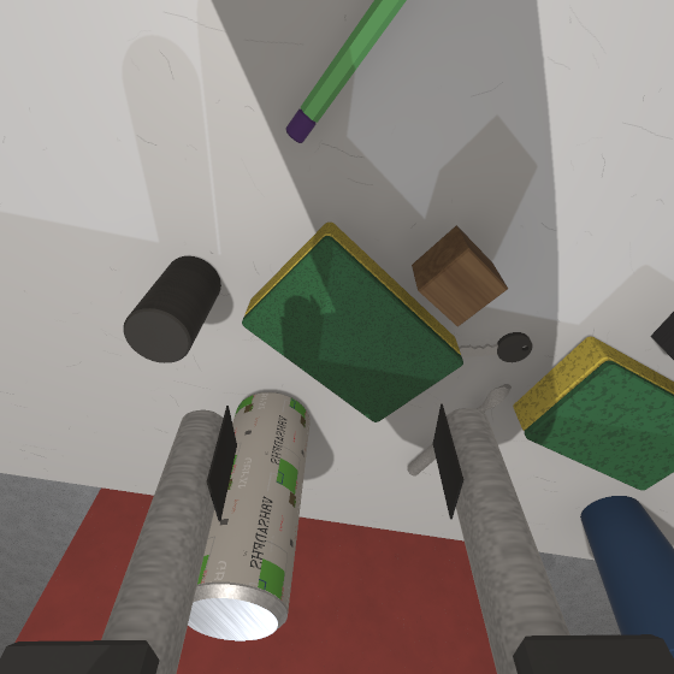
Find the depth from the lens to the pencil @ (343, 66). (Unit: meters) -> Around 0.181 m
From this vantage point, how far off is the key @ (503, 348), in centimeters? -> Around 26.9 cm
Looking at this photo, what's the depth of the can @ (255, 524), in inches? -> Around 8.5 in
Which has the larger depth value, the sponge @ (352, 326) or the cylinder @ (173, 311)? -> The sponge
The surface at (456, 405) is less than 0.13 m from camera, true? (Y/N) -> N
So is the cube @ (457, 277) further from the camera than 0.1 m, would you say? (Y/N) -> Y
